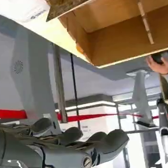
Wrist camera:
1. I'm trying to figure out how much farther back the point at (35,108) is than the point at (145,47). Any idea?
925mm
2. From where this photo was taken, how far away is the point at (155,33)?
299mm
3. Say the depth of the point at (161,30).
296mm
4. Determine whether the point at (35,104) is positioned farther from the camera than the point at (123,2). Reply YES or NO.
YES
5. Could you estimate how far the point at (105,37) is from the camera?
329mm
